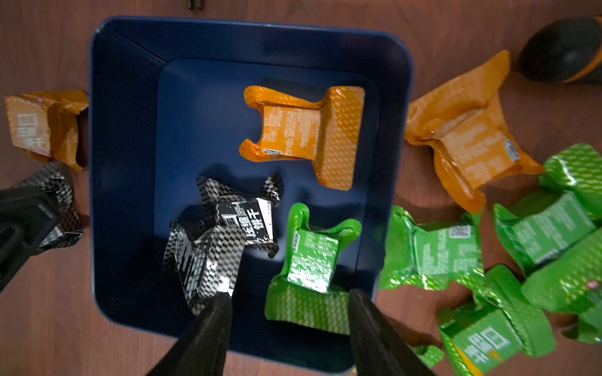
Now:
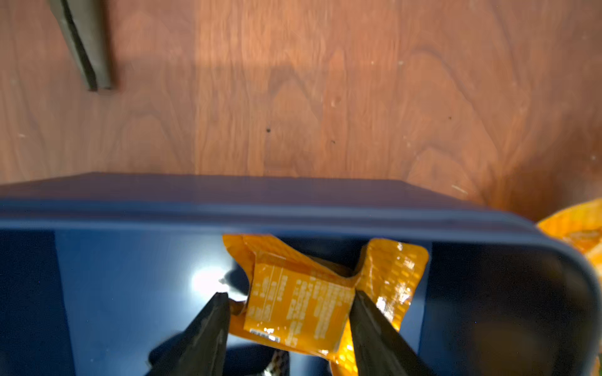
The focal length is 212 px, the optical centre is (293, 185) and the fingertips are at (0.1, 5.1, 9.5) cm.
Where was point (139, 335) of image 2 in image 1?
[193, 162]
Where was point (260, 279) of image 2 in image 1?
[267, 115]
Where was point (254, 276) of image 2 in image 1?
[264, 114]
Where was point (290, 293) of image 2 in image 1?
[285, 120]
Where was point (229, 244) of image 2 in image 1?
[247, 95]
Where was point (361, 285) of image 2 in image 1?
[324, 111]
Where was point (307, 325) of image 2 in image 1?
[296, 139]
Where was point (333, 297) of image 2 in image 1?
[309, 118]
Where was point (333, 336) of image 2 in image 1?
[311, 144]
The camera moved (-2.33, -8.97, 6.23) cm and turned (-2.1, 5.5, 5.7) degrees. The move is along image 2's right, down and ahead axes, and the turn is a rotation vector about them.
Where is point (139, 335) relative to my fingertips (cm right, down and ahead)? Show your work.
Match in image 1: (193, 162)
Lens distortion: small
Without the rotation = (193, 162) rotated by (2.1, -5.5, -5.7) degrees = (164, 164)
Shift in y = 164 − 335 = -171 px
Pixels from centre = 164 − 185 = -21 px
Depth = (focal length × move down − pixels from centre × move ahead) / shift = (212 × (-8.97) − (-21) × 6.23) / (-171) = (-1901.64 − (-130.83)) / (-171) = -1770.81 / (-171) = 10.4 cm
Right of the camera ≈ -7.6 cm
Down from the camera ≈ 6.9 cm
From the fingertips = (right, down, depth) − fingertips = (-7.6, 6.9, 10.4) − (0.1, 5.1, 9.5) = (-7.7, 1.8, 0.9) cm
Between the fingers? no
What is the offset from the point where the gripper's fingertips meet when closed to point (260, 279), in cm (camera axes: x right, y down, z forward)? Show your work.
Match in image 1: (267, 115)
Lens distortion: small, but non-square pixels can throw off triangulation
Depth ≈ 8.1 cm
Right of the camera ≈ -1.3 cm
Down from the camera ≈ 3.3 cm
From the fingertips = (right, down, depth) − fingertips = (-1.3, 3.3, 8.1) − (0.1, 5.1, 9.5) = (-1.4, -1.8, -1.4) cm
Between the fingers? no
